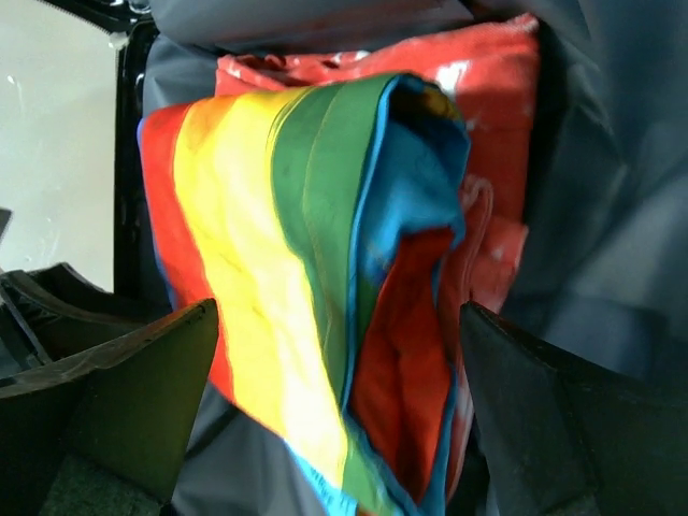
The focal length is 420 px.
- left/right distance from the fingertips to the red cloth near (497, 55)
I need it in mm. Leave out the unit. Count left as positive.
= -62
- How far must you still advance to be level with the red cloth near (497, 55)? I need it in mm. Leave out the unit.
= 80
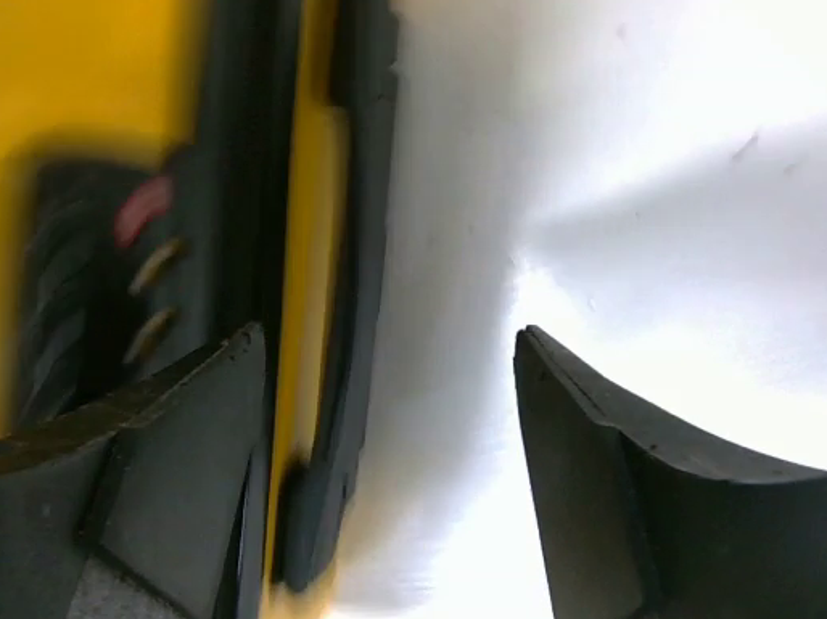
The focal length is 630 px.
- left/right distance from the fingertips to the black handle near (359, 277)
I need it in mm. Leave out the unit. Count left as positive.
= +11
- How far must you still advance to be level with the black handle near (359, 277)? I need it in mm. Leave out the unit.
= 45
